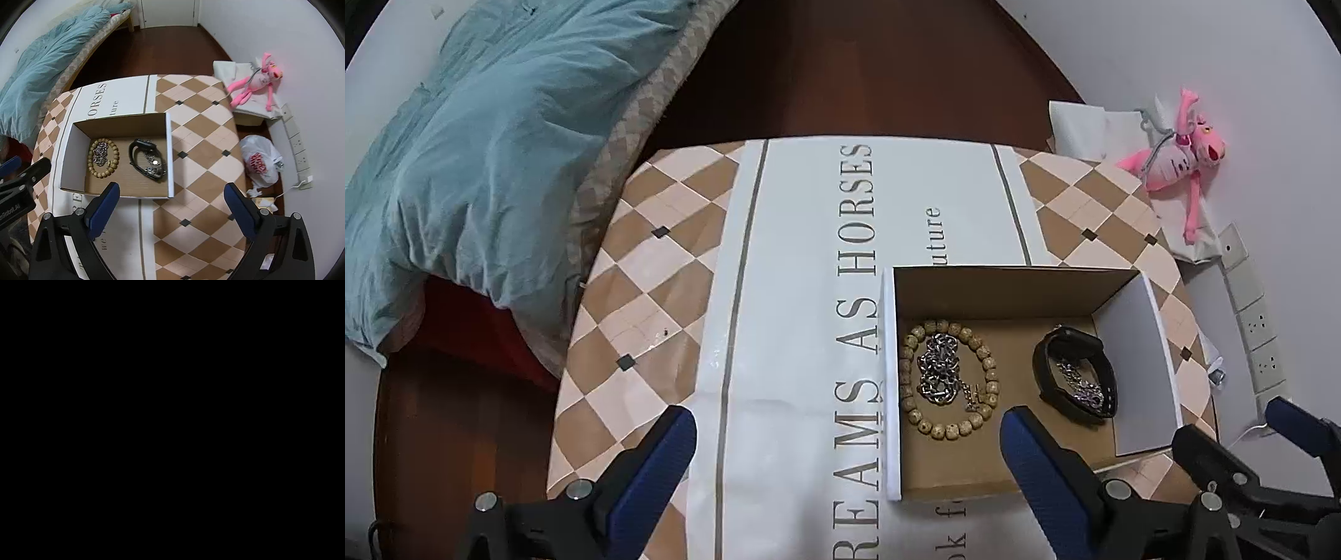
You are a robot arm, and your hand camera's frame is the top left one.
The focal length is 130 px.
<question>Let me know the depth of the box at [69, 151].
A. 12.0 centimeters
B. 8.0 centimeters
C. 5.3 centimeters
D. 18.1 centimeters</question>
<answer>D.</answer>
<question>pixel [203, 169] further from lens than pixel [251, 189]
A. Yes
B. No</question>
<answer>B.</answer>
<question>Along the viewing direction, how far away is pixel [75, 148]?
A. 12.6 centimeters
B. 19.9 centimeters
C. 31.6 centimeters
D. 7.9 centimeters</question>
<answer>B.</answer>
